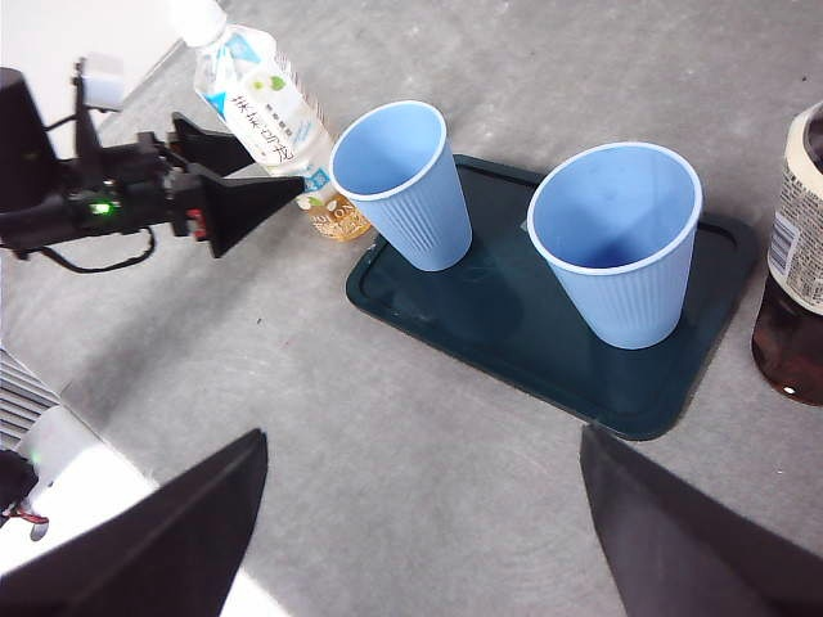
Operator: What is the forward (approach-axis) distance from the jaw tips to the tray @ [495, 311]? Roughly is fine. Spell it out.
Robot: Two hundred eighty millimetres.
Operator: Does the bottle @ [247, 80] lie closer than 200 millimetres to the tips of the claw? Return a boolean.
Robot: False
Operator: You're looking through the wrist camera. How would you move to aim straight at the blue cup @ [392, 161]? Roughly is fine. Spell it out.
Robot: Left twenty-one millimetres, up eighteen millimetres.
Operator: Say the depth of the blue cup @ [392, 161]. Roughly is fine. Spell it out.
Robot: Four hundred twenty-two millimetres.
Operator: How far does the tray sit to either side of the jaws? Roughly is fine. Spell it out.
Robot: Right fifty-two millimetres.
